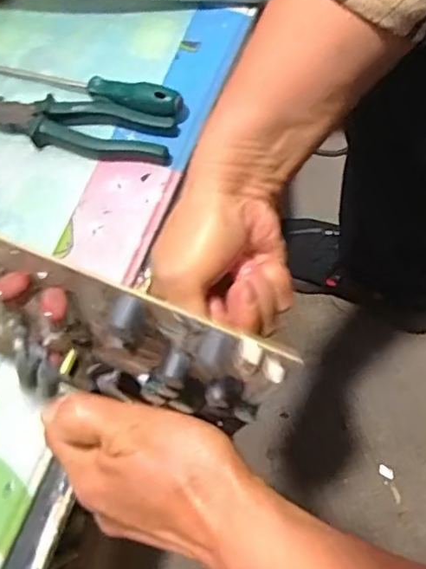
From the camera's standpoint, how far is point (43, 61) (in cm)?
57.3

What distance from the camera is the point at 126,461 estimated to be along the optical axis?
26.6cm

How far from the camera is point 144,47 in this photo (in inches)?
22.53

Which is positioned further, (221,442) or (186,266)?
(186,266)

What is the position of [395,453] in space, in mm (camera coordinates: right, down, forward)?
(218, 201, 682)

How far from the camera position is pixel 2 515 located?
0.426 meters

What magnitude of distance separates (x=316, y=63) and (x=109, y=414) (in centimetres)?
21.3

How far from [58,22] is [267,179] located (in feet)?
1.343

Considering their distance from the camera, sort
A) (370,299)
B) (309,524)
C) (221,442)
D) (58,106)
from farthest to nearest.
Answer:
1. (370,299)
2. (58,106)
3. (221,442)
4. (309,524)

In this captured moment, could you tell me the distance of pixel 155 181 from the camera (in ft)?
1.704

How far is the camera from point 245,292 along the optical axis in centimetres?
30.9

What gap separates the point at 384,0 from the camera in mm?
282

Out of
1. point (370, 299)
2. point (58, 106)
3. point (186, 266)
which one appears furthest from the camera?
point (370, 299)

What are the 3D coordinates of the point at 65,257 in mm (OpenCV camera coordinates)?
(-127, -24, 496)

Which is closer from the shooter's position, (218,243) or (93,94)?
(218,243)

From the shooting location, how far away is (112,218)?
0.510 m

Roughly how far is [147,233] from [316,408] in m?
0.347

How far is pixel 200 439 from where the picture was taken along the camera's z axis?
0.270 metres

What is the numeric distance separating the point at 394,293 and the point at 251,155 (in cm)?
42.5

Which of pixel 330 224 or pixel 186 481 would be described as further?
pixel 330 224

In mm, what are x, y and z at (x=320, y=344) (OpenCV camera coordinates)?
(141, 77, 738)

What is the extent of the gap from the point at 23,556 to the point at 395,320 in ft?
1.633

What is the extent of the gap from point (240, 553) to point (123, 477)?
6.2 centimetres
